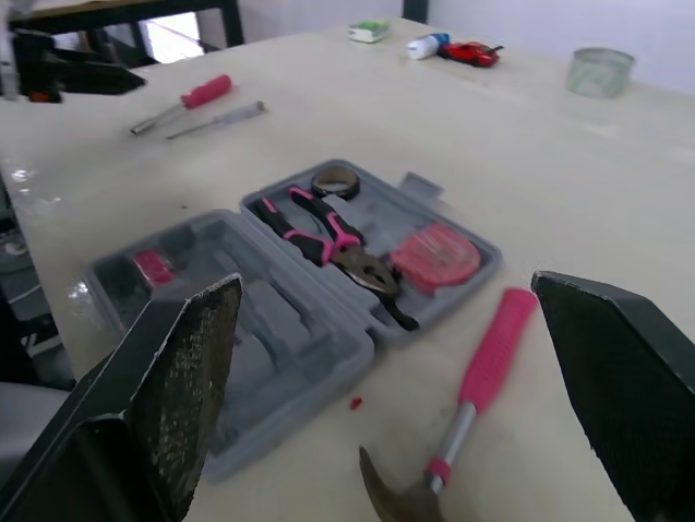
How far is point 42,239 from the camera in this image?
0.362 metres

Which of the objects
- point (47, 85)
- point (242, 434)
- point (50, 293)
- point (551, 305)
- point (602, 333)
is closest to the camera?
point (602, 333)

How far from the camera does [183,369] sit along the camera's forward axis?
68 millimetres

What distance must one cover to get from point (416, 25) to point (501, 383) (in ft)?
2.958

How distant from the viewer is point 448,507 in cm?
19.8

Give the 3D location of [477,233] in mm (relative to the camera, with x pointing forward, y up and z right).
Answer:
(354, 23, 108)

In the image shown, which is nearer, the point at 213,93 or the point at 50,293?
the point at 50,293

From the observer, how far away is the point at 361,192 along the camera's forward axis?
39.1 cm

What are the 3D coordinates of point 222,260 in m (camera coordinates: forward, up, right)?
(0.324, 0.000, -0.097)

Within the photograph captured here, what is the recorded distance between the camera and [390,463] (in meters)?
0.214

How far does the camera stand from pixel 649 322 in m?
0.068

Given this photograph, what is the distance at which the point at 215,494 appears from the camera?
0.202 metres

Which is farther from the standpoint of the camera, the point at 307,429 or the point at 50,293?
the point at 50,293

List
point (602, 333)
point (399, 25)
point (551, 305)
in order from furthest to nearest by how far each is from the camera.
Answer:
point (399, 25), point (551, 305), point (602, 333)

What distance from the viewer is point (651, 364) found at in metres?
0.063

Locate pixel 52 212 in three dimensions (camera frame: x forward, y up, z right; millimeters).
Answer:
(396, 46, -280)

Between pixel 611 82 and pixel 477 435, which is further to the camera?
pixel 611 82

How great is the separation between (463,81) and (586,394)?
0.661m

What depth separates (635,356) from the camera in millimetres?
67

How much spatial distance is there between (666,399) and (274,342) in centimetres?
22.2

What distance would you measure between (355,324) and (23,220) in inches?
13.35

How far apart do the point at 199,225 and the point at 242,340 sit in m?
0.124
